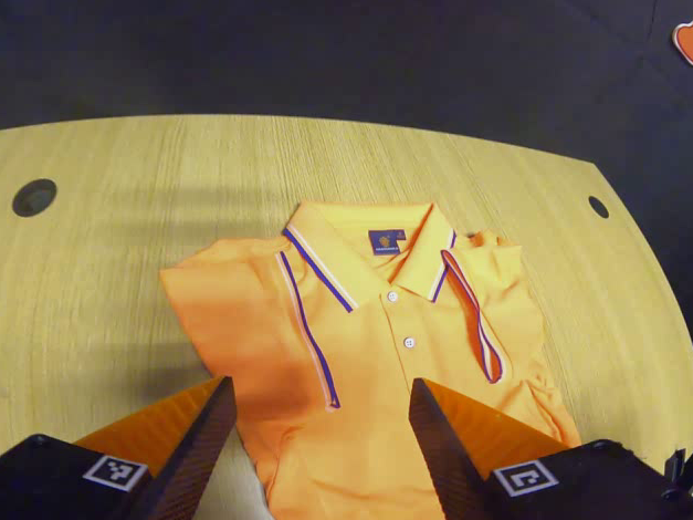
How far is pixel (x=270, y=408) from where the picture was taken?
24.7 cm.

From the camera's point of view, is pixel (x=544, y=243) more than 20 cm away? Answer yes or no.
Yes.

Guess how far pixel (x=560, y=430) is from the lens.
27.2 cm.

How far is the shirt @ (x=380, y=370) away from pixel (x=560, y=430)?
21.3 cm.

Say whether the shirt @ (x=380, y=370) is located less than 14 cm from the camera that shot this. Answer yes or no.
No.

